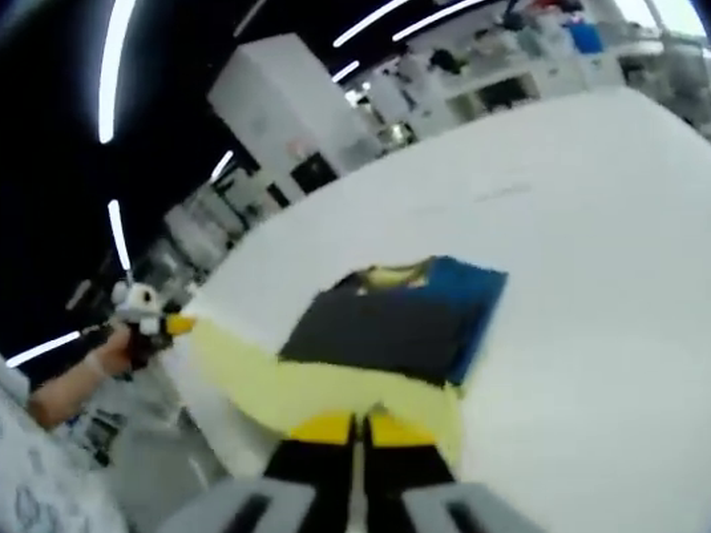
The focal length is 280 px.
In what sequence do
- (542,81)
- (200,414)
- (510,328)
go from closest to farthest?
1. (510,328)
2. (200,414)
3. (542,81)

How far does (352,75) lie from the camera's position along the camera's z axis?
17.054 feet

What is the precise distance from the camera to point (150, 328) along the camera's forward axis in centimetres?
33.2

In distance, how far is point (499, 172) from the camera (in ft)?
1.633

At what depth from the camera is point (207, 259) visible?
5.509 metres

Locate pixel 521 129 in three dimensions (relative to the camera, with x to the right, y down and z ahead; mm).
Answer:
(454, -384, 601)

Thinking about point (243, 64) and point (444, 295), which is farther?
point (243, 64)

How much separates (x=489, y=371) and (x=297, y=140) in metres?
3.026

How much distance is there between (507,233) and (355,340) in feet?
0.855

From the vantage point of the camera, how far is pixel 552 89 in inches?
54.92

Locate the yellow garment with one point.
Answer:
(315, 391)

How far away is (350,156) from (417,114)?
1.027 meters

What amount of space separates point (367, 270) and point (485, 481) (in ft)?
1.254

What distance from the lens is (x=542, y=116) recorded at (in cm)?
59.3

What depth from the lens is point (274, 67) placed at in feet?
7.972

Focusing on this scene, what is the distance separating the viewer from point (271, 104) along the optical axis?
258.4 centimetres

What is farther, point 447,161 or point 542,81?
point 542,81

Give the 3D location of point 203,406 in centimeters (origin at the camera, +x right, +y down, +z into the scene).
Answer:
(-32.9, 29.8, 48.3)
